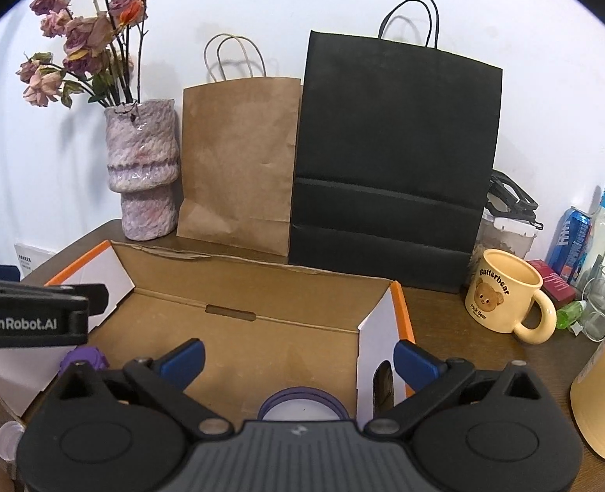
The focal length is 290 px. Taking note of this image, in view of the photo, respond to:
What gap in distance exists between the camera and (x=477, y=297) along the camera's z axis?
0.317 metres

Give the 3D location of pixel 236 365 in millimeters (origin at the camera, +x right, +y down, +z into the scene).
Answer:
(-59, 106, 238)

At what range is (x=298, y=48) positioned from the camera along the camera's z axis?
0.381 meters

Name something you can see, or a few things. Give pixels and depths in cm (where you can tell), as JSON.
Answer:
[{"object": "box", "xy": [261, 288], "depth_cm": 28.4}, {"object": "tan flask", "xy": [596, 405]}, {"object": "blue-rimmed round lid", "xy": [304, 401], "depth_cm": 19.9}, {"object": "yellow bear mug", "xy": [502, 292], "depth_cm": 28.0}, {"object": "purple cap", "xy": [85, 358]}]

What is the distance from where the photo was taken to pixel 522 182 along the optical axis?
0.392m

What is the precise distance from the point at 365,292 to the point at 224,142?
30.1 cm

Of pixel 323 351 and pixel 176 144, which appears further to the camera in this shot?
pixel 176 144

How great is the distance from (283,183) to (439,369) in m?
0.354

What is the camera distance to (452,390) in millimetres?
66

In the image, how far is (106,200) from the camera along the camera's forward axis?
0.567 meters

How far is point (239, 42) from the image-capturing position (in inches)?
15.15

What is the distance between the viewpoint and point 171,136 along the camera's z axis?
422 millimetres

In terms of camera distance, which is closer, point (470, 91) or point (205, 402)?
point (205, 402)

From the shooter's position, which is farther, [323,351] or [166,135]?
[166,135]

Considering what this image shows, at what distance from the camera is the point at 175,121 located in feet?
1.496

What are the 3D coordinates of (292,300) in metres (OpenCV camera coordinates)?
(-0.010, 0.054, 0.283)

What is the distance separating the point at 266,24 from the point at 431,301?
490mm

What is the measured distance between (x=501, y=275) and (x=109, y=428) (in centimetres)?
36.4
